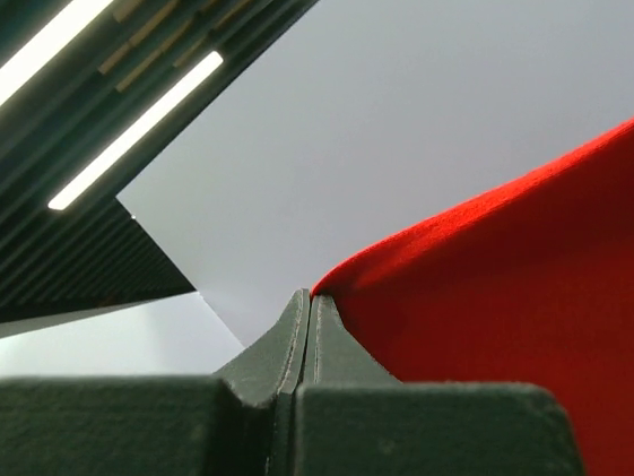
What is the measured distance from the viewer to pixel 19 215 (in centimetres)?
220.0

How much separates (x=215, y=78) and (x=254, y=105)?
5.912 feet

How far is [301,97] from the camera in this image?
86.6cm

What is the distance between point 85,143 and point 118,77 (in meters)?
0.374

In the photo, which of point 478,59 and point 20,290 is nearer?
point 478,59

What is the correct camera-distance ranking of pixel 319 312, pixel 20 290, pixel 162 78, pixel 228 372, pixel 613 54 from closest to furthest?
pixel 228 372, pixel 319 312, pixel 613 54, pixel 162 78, pixel 20 290

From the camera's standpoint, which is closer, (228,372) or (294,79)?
(228,372)

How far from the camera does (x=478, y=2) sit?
821 millimetres

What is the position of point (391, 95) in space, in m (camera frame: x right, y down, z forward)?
(0.143, -0.273, 0.847)

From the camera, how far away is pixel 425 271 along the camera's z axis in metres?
0.147

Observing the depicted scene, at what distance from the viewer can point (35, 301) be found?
3046 millimetres

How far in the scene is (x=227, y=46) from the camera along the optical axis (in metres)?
2.325

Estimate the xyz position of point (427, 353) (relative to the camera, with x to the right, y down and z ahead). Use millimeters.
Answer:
(41, 43, 161)

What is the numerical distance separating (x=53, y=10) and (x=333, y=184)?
3.695ft

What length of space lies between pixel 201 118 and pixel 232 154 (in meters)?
0.096

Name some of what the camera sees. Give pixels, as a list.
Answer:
- red t-shirt [533,343]

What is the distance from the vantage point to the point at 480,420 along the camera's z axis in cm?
3.1

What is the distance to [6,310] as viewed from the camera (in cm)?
280.4
